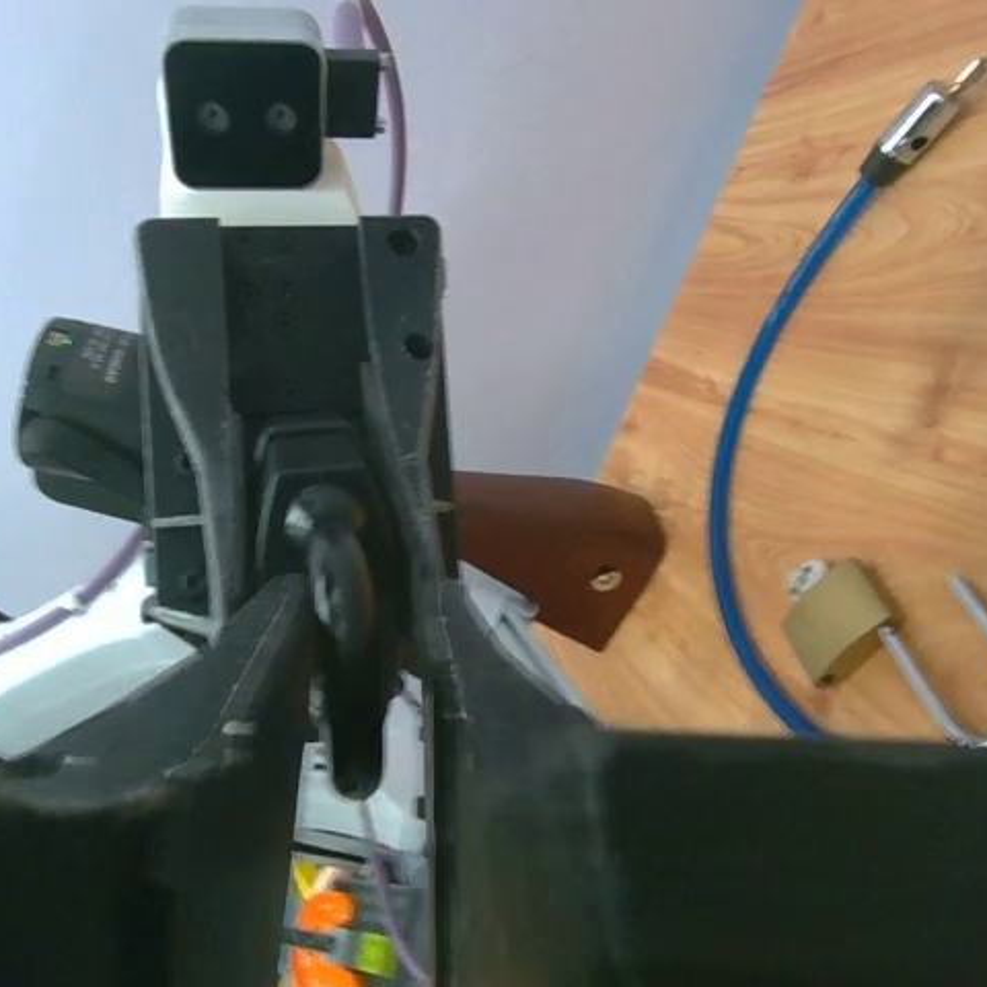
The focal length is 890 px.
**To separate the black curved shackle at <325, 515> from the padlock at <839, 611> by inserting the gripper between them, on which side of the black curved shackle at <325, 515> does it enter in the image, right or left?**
right

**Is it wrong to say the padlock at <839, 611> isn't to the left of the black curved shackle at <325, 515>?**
no

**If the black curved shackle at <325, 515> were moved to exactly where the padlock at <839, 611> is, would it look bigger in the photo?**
no

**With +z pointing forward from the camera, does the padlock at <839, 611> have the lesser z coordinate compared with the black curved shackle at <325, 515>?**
no

